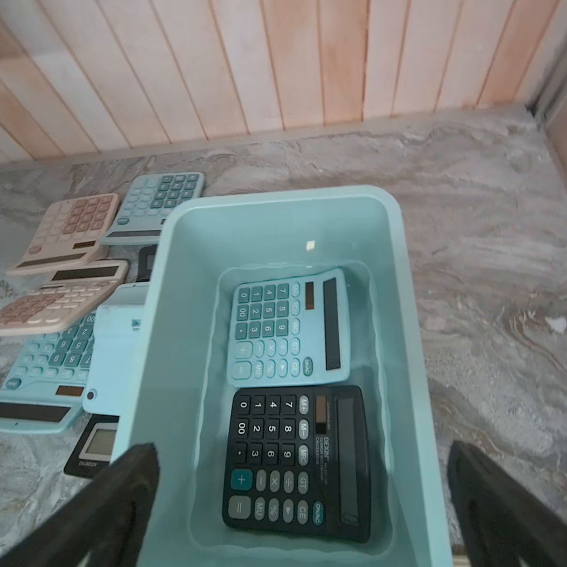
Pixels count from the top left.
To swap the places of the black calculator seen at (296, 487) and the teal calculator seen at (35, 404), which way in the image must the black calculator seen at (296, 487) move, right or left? left
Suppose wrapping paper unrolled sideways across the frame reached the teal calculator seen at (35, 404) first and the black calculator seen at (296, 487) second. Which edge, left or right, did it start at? left
